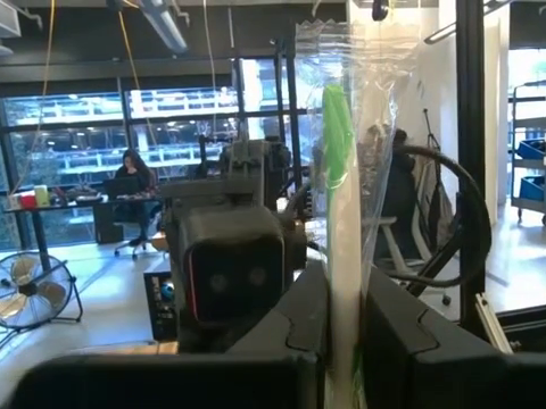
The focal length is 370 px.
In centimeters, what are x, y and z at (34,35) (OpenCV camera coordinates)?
(-234.5, -167.5, 389.2)

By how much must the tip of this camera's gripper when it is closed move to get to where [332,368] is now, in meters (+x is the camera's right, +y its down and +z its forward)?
(-0.007, 0.017, -0.025)

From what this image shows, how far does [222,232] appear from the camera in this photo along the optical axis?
170 mm

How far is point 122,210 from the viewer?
157.02 inches

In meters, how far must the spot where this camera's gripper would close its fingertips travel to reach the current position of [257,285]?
0.074

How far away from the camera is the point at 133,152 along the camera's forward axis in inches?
157.09

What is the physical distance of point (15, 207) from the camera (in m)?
3.803

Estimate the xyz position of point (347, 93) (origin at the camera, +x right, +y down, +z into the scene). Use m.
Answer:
(0.022, -0.033, 0.107)

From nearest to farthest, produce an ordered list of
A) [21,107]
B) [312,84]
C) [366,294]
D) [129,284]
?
[366,294] → [312,84] → [129,284] → [21,107]

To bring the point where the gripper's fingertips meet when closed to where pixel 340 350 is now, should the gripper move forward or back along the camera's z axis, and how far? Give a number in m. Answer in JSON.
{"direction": "back", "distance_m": 0.025}

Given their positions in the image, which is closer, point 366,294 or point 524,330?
point 366,294

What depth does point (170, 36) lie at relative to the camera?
3641mm

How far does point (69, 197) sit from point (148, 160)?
0.831 metres

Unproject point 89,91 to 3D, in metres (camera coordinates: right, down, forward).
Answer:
(-1.872, -1.163, 3.983)

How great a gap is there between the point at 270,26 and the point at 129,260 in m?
3.067

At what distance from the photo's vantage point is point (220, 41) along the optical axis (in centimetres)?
406.2

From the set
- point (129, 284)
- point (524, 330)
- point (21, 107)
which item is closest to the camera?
point (524, 330)

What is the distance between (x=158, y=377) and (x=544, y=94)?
5.174m

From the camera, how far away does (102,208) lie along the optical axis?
13.054 feet

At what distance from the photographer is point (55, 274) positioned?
3080 millimetres

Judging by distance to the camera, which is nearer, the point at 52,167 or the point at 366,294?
the point at 366,294

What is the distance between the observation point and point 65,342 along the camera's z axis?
8.661 feet

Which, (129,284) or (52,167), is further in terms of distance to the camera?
(52,167)

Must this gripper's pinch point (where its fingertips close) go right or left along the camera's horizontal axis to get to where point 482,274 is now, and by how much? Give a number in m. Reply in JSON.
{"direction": "right", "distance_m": 0.357}

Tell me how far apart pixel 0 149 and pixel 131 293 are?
209.3 cm

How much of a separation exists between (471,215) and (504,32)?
433.3 cm

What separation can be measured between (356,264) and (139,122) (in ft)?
14.115
